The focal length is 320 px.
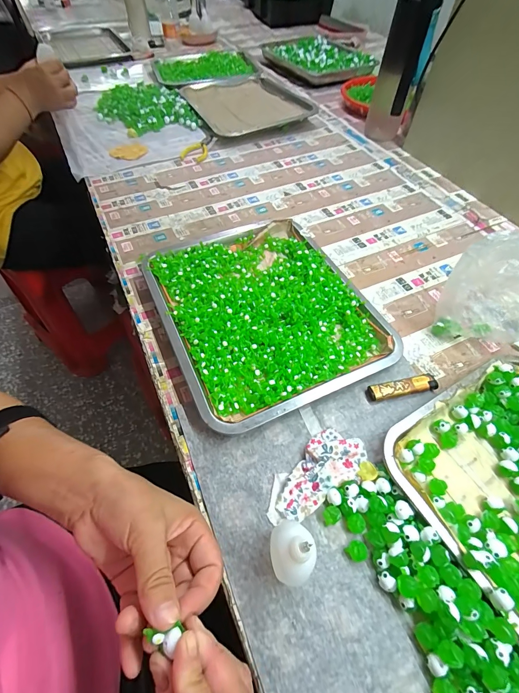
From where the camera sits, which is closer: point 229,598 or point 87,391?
point 229,598

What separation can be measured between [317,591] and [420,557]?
3.58 inches

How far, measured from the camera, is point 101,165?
0.689 m

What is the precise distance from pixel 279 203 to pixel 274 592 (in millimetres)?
586

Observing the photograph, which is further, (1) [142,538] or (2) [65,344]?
(2) [65,344]

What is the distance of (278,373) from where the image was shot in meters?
0.364

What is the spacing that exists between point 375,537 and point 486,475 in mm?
140

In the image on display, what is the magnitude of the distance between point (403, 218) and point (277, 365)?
401mm

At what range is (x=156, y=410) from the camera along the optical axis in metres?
1.074

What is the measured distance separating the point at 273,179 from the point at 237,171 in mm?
79

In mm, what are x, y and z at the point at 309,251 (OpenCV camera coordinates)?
(75, -143, 479)

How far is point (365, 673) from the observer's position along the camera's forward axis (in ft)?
0.779

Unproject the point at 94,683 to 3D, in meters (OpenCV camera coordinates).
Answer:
(-0.133, 0.271, 0.250)

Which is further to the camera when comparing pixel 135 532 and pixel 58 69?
pixel 58 69

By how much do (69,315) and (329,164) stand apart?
940 mm

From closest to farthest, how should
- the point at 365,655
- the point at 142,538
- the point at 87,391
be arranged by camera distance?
the point at 142,538 < the point at 365,655 < the point at 87,391

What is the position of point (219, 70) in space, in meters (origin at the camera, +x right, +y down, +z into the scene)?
(-0.125, -0.867, 1.005)

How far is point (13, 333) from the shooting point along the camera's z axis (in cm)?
126.8

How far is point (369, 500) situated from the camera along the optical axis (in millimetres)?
293

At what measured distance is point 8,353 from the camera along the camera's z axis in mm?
1217

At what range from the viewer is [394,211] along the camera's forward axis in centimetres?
58.6

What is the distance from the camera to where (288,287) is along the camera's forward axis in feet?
1.464

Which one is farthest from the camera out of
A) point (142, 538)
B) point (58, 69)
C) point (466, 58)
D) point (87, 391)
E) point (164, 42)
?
point (164, 42)
